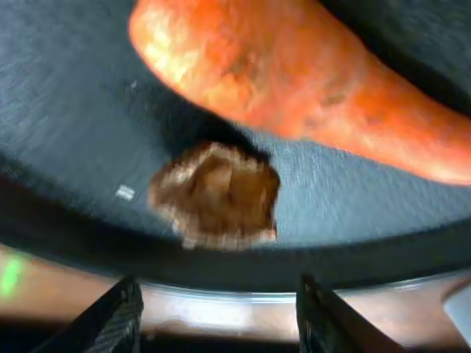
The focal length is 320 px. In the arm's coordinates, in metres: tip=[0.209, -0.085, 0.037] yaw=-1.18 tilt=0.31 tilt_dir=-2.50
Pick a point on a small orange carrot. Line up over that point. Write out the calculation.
Small orange carrot: pixel (263, 59)
Where the gripper would land: (215, 248)
Offset right in the image ≈ 0.011 m
Offset up in the image ≈ 0.063 m
Image right, in the arm's axes = (cos(yaw), sin(yaw)) = (cos(-1.18), sin(-1.18)) = (0.381, -0.925)
Image up, in the arm's axes = (-sin(yaw), cos(yaw)) = (0.925, 0.381)
Move = offset right × image right + offset up × image up = 0.011 × (0.381, -0.925) + 0.063 × (0.925, 0.381) = (0.062, 0.014) m
Goal = tip + move = (0.209, -0.085) + (0.062, 0.014) = (0.271, -0.071) m
Length of the move = √(0.062² + 0.014²) = 0.064 m
Lined up already (within 0.02 m)? 0.064 ≥ 0.02, so no
